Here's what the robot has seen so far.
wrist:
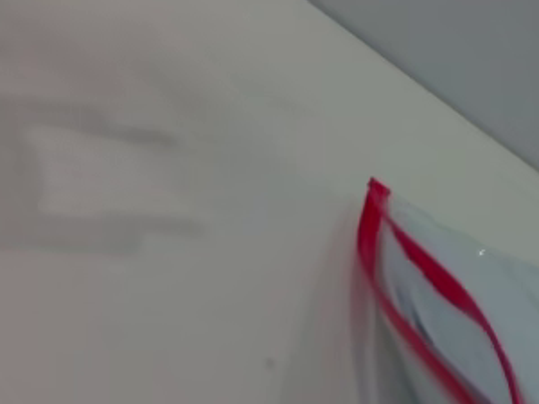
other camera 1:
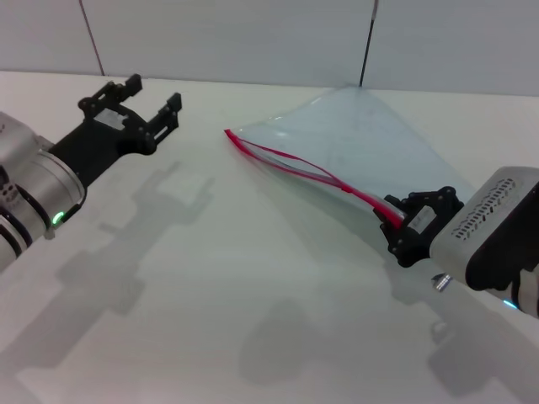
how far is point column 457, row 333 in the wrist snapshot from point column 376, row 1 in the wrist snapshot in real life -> Approximately 242 millimeters.
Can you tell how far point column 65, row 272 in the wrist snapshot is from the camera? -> Approximately 360 millimeters.
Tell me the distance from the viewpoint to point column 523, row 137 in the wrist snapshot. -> Approximately 519 millimeters.
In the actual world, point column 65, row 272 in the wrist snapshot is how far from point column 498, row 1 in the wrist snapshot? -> Approximately 258 millimeters.
